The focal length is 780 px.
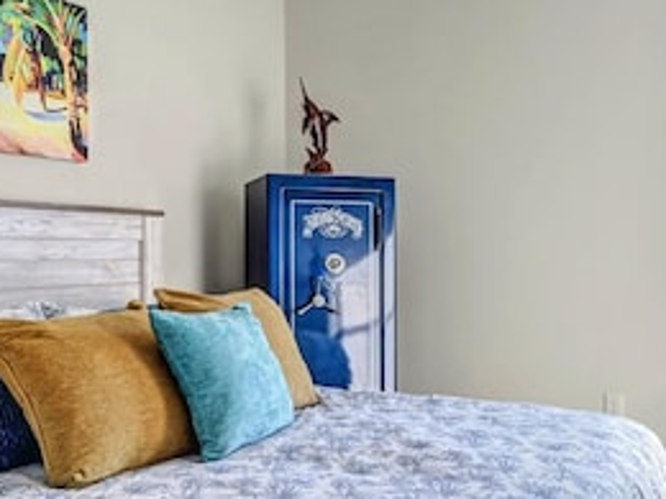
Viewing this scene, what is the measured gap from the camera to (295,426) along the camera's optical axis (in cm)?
228

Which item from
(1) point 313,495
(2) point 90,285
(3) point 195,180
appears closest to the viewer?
(1) point 313,495

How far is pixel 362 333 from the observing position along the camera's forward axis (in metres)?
3.70

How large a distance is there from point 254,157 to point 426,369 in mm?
1451

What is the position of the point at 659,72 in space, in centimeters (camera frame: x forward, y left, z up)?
(351, -149, 79)

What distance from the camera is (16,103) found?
9.83 feet

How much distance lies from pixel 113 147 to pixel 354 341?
53.7 inches

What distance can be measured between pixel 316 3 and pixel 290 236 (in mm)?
1492

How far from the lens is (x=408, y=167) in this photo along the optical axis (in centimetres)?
411

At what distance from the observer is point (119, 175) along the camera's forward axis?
3.44 meters

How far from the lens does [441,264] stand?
3983 millimetres

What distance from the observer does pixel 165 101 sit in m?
3.69

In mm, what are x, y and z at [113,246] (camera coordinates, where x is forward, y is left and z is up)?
(3276, 882, -1)

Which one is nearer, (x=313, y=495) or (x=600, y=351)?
(x=313, y=495)

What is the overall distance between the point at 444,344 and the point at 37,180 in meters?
2.05

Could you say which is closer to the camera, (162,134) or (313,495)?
(313,495)

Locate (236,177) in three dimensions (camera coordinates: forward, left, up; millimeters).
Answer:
(4123, 481, 356)

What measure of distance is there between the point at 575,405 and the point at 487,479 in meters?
2.10

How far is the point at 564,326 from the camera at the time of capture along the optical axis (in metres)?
3.66

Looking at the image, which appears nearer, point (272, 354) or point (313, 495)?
point (313, 495)

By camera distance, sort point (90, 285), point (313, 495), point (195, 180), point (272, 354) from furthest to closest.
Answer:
point (195, 180), point (90, 285), point (272, 354), point (313, 495)

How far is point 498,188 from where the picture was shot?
3.86 metres

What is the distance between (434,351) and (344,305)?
24.1 inches
